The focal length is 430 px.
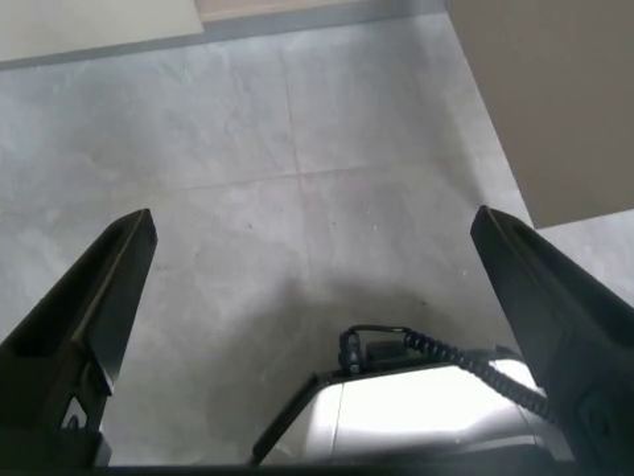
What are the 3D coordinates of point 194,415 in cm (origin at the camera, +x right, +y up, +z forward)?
(-21.1, -30.8, 71.3)

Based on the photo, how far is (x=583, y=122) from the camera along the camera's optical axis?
0.495m

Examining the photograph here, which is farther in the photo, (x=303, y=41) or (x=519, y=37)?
(x=303, y=41)

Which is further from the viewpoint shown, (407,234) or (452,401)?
(407,234)

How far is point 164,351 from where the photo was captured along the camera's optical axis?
722 millimetres

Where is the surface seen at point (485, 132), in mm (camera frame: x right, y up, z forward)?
(306, 192, 803)

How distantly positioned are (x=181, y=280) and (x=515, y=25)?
62.7 centimetres

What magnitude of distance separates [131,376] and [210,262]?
0.789 feet

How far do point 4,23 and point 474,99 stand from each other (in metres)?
0.779

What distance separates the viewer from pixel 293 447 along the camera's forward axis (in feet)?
1.653

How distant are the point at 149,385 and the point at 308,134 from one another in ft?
1.739

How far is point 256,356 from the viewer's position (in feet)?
2.388

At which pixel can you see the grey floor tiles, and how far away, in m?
(258, 198), 0.768 m

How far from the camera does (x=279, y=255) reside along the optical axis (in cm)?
75.3

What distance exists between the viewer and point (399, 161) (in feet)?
2.584

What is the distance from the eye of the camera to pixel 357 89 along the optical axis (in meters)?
0.804

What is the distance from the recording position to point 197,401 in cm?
71.5
